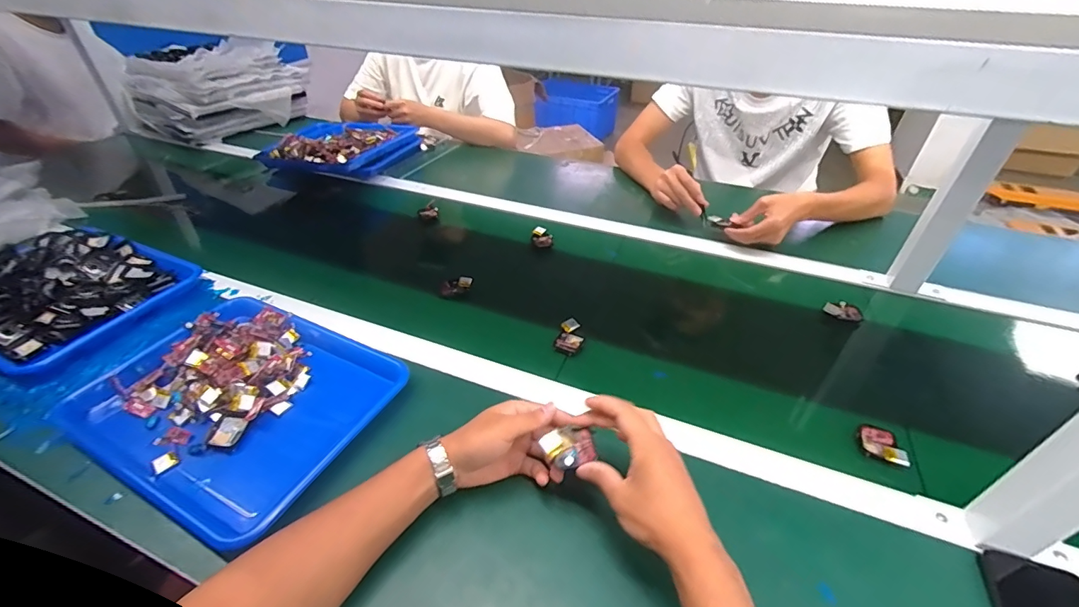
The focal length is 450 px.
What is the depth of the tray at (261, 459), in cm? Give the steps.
Edge pixels: (52, 421), (408, 369)
Real size ≈ 43.1 cm
Size in the image = √((408 - 52)² + (421 - 369)²) = 360 px
Distance = focal length × real size / size in the image = 450 × 43.1 / 360 = 53.9 cm
